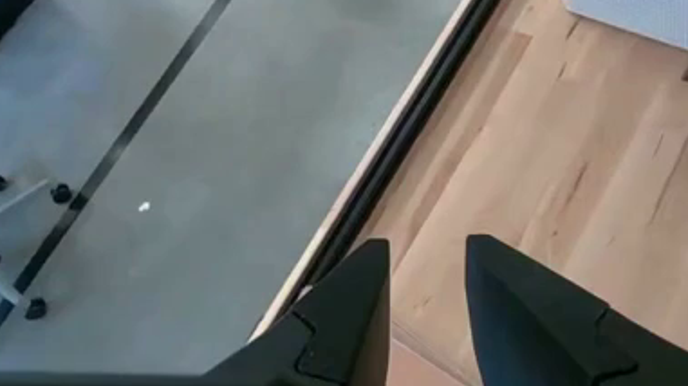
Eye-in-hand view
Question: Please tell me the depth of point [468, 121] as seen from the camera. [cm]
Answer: 58.8 cm.

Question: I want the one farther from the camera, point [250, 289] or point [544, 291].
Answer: Point [250, 289].

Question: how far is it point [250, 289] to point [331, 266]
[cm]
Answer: 109.3 cm.

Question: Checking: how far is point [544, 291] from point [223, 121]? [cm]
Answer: 195.0 cm.

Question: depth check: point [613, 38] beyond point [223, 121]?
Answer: Nope.

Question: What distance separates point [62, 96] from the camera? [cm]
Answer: 243.8 cm.

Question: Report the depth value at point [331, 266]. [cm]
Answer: 58.6 cm.

